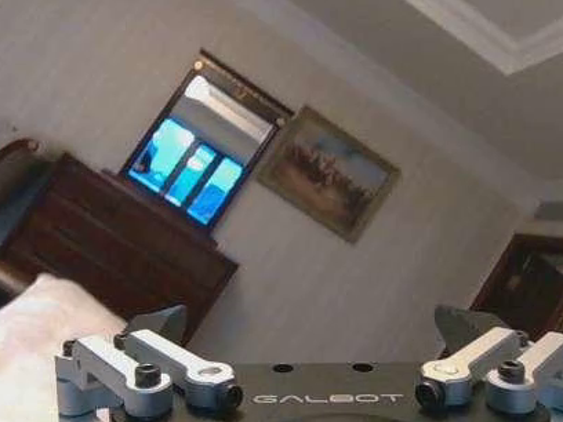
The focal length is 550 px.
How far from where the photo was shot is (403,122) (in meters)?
3.766

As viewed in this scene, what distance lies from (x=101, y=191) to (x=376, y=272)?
1.878 metres

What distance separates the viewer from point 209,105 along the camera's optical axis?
353.3cm

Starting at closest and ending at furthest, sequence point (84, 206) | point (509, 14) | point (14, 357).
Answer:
point (14, 357), point (509, 14), point (84, 206)

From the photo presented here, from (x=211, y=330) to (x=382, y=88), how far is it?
1.981 metres

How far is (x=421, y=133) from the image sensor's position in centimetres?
378.0

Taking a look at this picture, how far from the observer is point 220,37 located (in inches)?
140.37

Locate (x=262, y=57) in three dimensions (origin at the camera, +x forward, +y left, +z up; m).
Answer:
(3.611, 0.122, 1.027)

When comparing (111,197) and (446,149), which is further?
(446,149)

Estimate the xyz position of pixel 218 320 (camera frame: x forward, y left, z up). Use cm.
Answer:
(358.7, 40.7, -71.7)

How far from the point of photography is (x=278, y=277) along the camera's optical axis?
3646mm

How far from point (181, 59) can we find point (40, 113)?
37.31 inches

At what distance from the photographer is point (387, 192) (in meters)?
3.752

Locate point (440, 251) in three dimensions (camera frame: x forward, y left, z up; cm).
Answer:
(381.5, -111.5, -28.5)

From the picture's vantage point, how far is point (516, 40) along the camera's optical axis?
9.063ft

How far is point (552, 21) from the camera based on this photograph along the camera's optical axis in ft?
8.109

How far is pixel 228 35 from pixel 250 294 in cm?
172.2

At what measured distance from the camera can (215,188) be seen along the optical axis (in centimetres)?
355.8

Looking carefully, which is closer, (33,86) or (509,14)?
(509,14)

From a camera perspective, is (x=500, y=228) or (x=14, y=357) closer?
(x=14, y=357)

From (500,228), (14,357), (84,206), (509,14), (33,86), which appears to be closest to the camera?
(14,357)

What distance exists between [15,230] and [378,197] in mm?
2258

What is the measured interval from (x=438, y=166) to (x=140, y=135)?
6.690 feet
